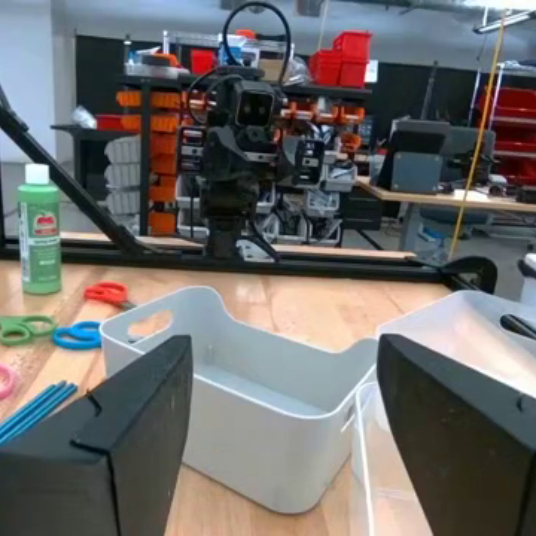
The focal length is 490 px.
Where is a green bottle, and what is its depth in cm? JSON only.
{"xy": [37, 194], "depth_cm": 58.7}
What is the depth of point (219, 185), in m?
0.71
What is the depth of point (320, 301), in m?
0.67
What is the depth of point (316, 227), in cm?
236.2
